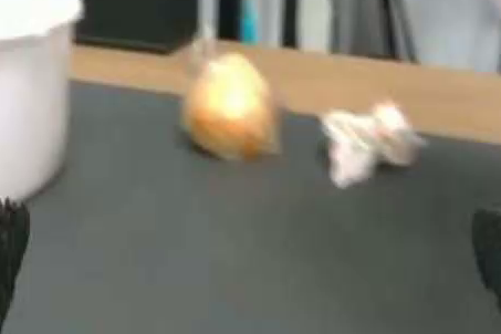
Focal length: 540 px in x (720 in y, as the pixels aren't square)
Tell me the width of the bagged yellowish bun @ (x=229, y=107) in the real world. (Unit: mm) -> 74mm
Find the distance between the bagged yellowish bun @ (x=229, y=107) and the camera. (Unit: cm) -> 42.3cm
